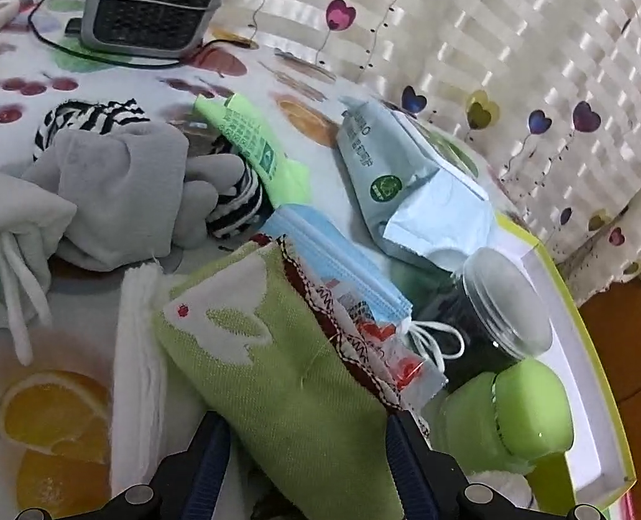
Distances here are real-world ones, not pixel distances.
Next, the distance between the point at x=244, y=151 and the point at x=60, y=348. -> About 0.122m
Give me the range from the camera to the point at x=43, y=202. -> About 0.104m
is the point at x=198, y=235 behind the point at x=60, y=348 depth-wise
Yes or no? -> Yes
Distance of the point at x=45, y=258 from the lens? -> About 0.118m
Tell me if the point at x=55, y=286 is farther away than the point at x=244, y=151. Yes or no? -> No
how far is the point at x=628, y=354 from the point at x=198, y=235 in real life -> About 1.108m
